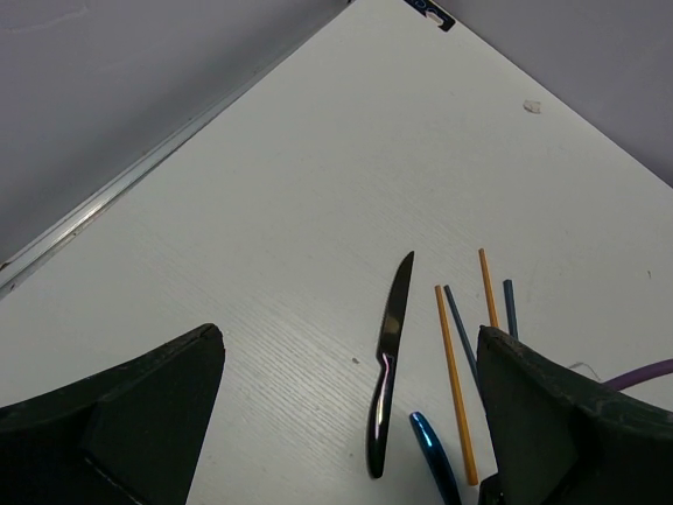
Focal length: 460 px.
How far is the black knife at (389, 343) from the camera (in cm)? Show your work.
True span ≈ 20.0 cm
Edge pixels: (370, 474), (401, 262)
Apparent span = √((401 − 370)² + (474 − 262)²) = 214 px
Distance = focal length × true span ÷ apparent span = 460 × 20.0 ÷ 214 = 43.0 cm
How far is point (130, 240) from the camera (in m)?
0.39
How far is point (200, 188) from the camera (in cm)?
42.7
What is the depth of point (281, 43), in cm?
53.1
